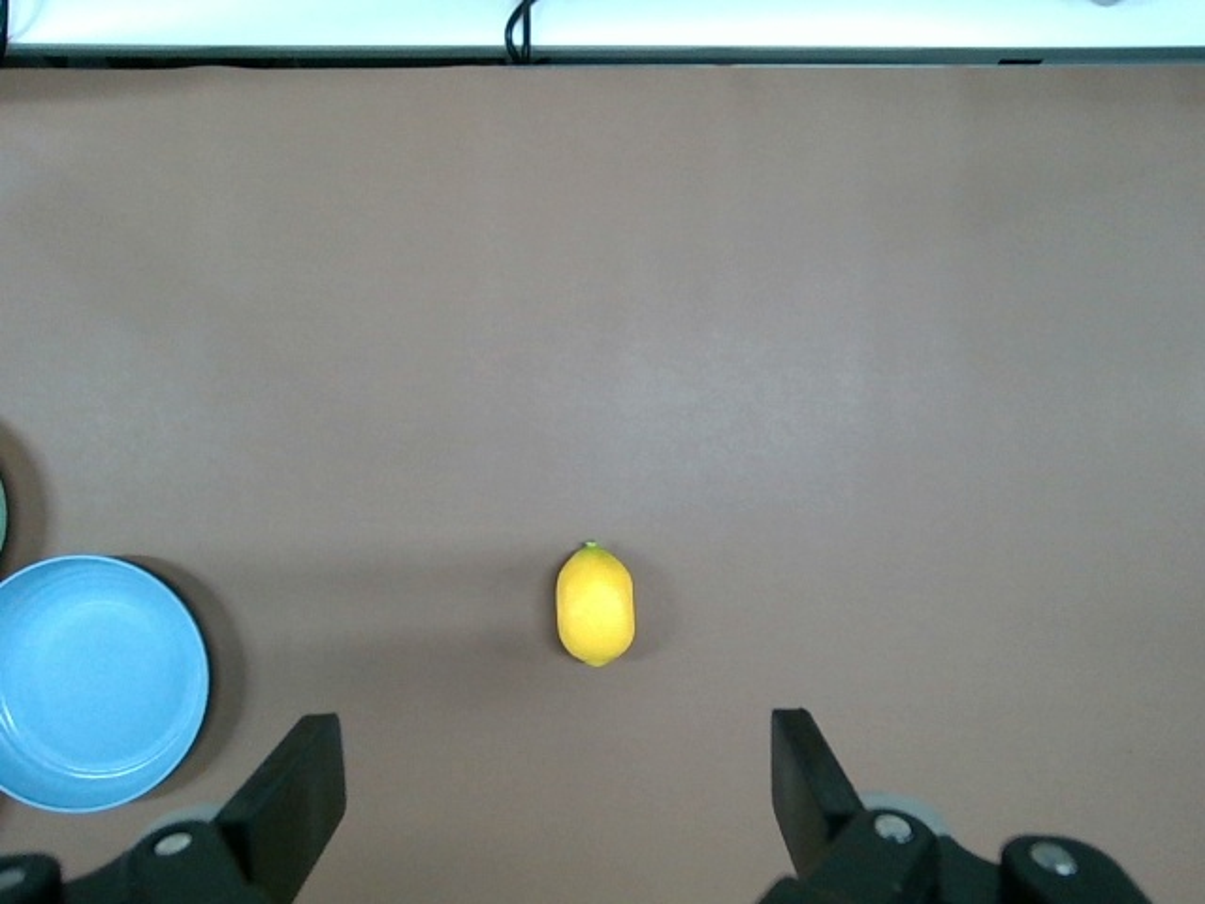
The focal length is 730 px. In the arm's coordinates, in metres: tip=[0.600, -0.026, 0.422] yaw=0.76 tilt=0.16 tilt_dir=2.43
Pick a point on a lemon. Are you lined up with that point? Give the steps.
Lemon: pixel (595, 611)
Where the gripper would land: (597, 554)
Error right in the image ≈ -0.001 m
Error up in the image ≈ -0.038 m
Image right, in the arm's axes = (cos(yaw), sin(yaw)) = (cos(0.76), sin(0.76)) = (0.725, 0.689)
Image up, in the arm's axes = (-sin(yaw), cos(yaw)) = (-0.689, 0.725)
Move = error right × image right + error up × image up = -0.001 × (0.725, 0.689) + (-0.038) × (-0.689, 0.725) = (0.025, -0.028) m
Goal = tip + move = (0.600, -0.026) + (0.025, -0.028) = (0.625, -0.054) m
Distance to move = √(0.025² + (-0.028)²) = 0.038 m
Lined up (within 0.02 m)? 0.038 ≥ 0.02, so no
